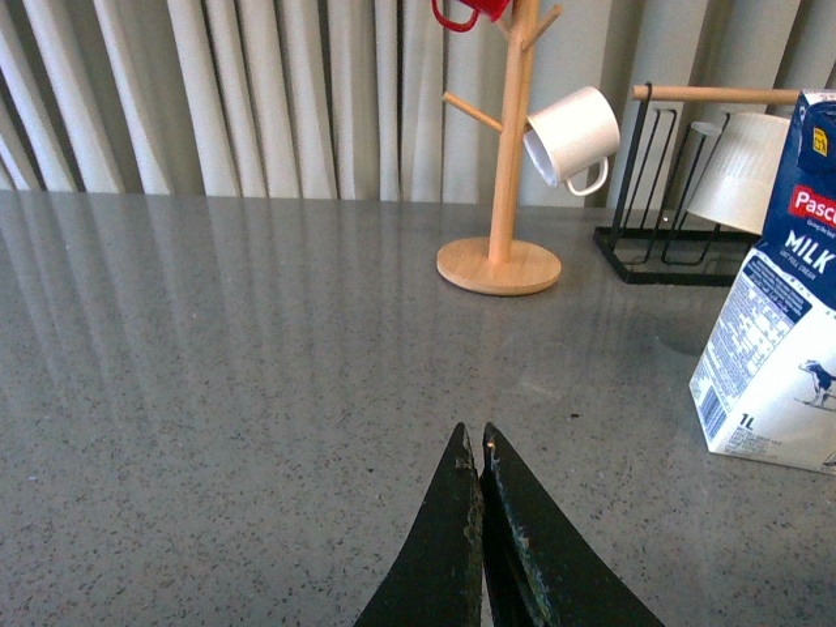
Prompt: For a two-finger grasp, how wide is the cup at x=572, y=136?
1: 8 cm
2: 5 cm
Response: 1: 8 cm

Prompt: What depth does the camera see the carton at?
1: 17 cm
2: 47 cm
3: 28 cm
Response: 3: 28 cm

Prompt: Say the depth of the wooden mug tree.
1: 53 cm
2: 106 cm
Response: 1: 53 cm

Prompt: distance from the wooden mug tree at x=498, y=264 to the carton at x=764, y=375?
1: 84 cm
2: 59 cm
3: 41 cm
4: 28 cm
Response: 4: 28 cm

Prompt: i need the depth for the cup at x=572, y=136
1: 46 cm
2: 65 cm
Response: 1: 46 cm

